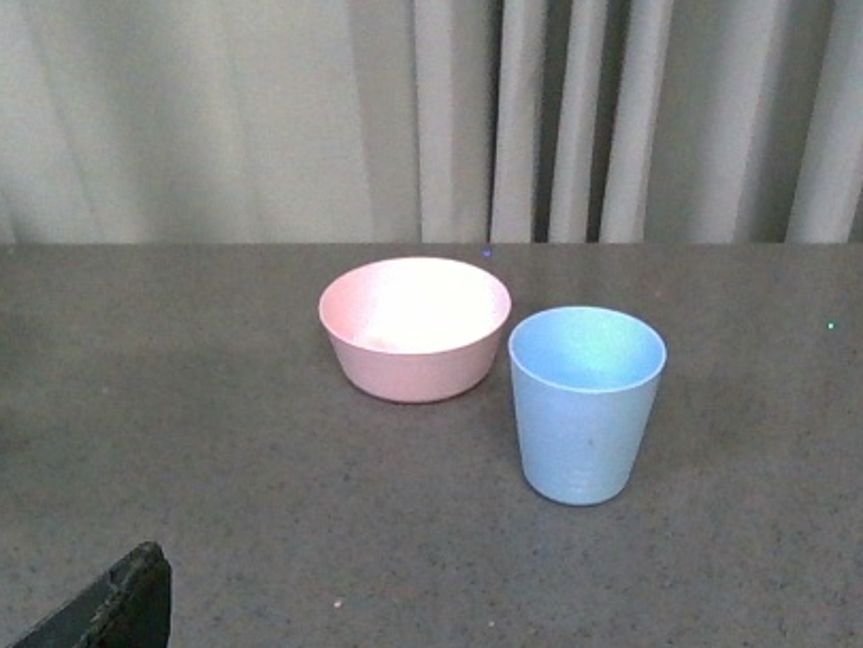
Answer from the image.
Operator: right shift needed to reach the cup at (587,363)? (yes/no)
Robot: Yes.
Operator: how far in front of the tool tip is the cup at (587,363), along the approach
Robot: 12.8 inches.
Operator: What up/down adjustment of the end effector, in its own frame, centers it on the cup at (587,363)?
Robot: 6.1 inches down.
